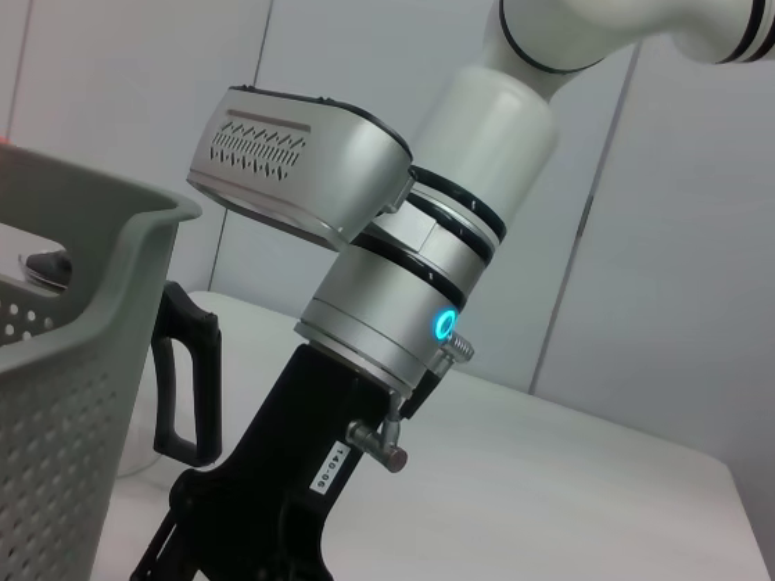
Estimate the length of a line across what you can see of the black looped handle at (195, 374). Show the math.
Physical span: about 4.0 cm
Edge pixels: (157, 374), (221, 374)
Apparent span = 221 - 157 = 64 px
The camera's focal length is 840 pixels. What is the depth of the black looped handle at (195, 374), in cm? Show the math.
Distance = focal length * physical span / apparent span = 840 * 4.0 / 64 = 52.5 cm
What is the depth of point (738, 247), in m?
0.84
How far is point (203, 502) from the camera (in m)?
0.34
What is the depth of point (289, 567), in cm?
33.1
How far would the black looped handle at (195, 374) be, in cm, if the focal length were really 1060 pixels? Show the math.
Distance = focal length * physical span / apparent span = 1060 * 4.0 / 64 = 66.2 cm
